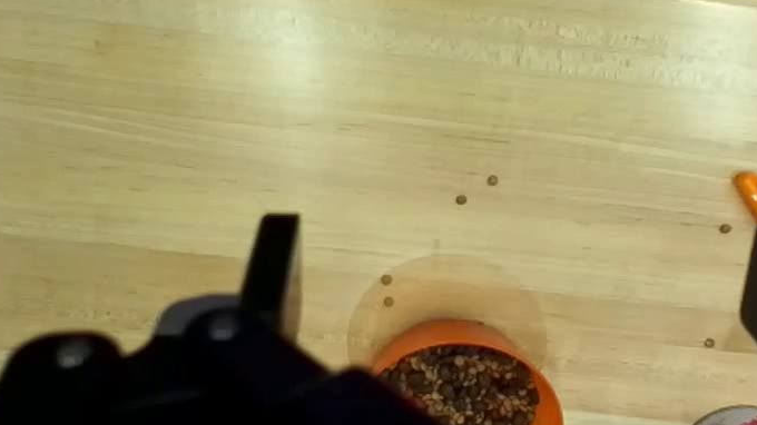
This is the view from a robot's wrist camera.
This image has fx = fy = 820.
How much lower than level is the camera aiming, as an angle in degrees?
68
